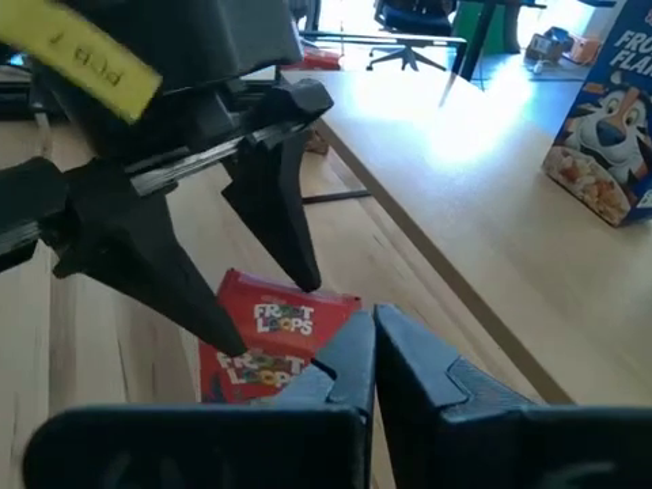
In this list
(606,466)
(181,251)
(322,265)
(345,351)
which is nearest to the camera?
(606,466)

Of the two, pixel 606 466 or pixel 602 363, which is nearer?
pixel 606 466

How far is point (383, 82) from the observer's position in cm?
41.7

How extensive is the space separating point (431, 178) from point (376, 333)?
8.52 inches

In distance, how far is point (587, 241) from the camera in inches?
10.05

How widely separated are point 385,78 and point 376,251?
0.563ft

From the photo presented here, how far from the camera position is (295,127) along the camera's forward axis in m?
0.230

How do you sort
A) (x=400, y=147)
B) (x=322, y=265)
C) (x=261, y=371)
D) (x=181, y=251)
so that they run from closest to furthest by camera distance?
(x=181, y=251) < (x=261, y=371) < (x=400, y=147) < (x=322, y=265)

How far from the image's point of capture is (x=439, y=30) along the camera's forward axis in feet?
10.479

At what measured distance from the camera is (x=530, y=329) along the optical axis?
19.4 centimetres

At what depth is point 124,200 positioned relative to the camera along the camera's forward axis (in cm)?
15.7

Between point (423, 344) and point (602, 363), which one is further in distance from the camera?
point (602, 363)

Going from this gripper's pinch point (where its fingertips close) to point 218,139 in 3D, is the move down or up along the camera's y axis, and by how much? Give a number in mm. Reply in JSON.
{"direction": "up", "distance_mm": 65}

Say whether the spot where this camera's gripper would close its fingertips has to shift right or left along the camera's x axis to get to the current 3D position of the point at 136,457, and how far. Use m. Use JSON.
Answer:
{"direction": "left", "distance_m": 0.028}

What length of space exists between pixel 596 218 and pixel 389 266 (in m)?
0.201

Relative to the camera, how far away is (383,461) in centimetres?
28.8

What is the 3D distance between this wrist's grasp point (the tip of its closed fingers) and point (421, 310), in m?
0.303

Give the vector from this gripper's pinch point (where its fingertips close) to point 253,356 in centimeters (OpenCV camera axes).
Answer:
(-4.6, 3.3, 9.3)

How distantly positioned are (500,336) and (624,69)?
179 mm

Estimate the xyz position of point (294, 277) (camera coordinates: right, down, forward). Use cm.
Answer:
(-1.6, 1.7, 22.8)

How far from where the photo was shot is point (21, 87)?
571 mm

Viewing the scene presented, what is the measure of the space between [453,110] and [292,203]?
0.232 meters

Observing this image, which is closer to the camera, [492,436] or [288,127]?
[492,436]

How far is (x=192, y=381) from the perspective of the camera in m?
0.313

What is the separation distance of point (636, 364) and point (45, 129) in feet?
2.035

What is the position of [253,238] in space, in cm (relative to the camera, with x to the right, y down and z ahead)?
(-7.2, -0.6, 44.2)

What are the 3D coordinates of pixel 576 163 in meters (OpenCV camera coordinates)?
(0.165, -0.053, 0.285)
